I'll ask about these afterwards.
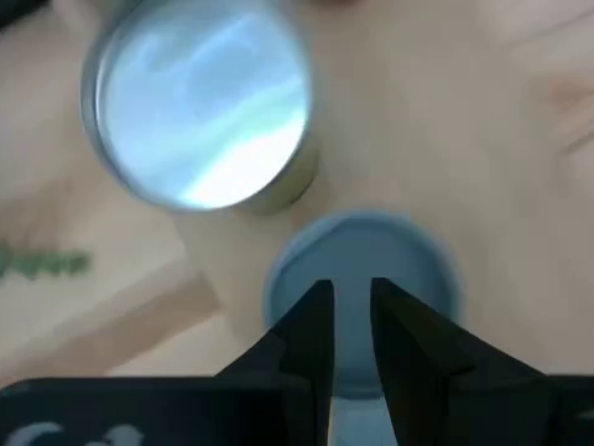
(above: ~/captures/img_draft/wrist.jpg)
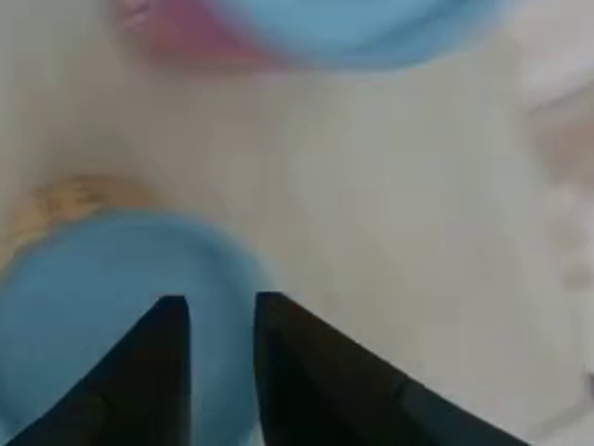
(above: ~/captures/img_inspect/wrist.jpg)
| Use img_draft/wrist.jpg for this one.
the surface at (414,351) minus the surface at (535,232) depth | -13.4 centimetres. |
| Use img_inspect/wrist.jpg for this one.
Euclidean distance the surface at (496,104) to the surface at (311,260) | 7.3 centimetres. |
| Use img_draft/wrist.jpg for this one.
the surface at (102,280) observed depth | 26.5 centimetres. |
